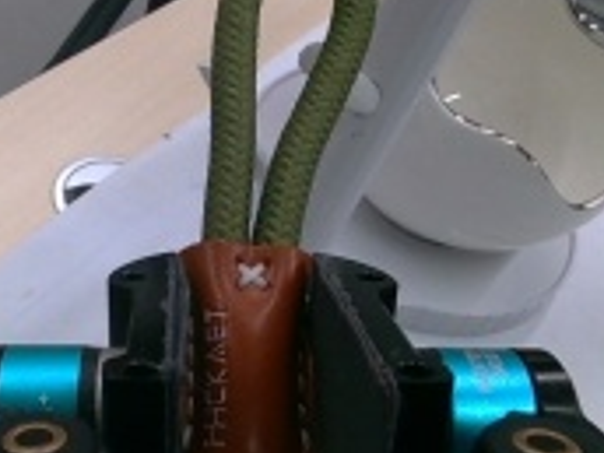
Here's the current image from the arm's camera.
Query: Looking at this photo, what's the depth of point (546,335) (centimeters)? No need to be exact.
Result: 36 cm.
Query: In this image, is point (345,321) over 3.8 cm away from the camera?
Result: Yes.
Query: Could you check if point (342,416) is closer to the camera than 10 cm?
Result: Yes.
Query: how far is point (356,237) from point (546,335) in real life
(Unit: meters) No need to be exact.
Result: 0.10 m.
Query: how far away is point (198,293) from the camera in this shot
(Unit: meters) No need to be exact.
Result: 0.10 m.
